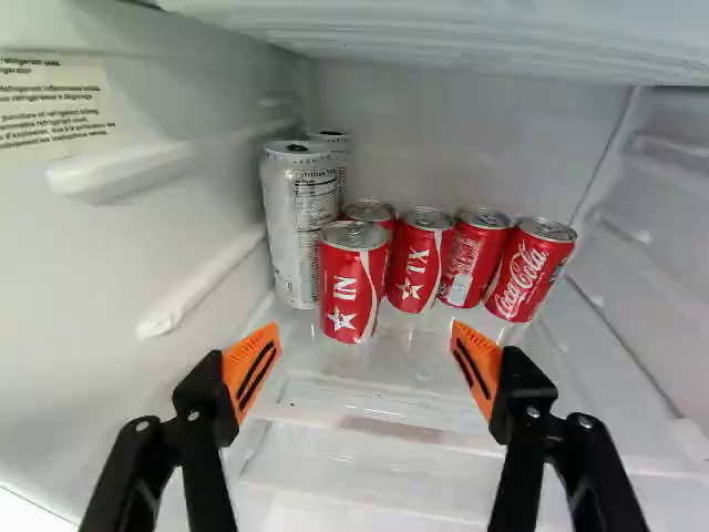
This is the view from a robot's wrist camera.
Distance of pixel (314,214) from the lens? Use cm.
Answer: Somewhere near 22.6 cm.
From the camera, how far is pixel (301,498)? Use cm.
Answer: It's 28.7 cm away.
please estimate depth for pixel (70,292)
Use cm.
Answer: The camera is 11.0 cm from pixel (70,292).
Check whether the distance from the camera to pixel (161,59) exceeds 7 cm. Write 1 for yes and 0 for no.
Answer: 1
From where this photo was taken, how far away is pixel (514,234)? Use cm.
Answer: Roughly 25.7 cm from the viewpoint.
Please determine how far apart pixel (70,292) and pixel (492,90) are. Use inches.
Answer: My estimate is 15.1 in.
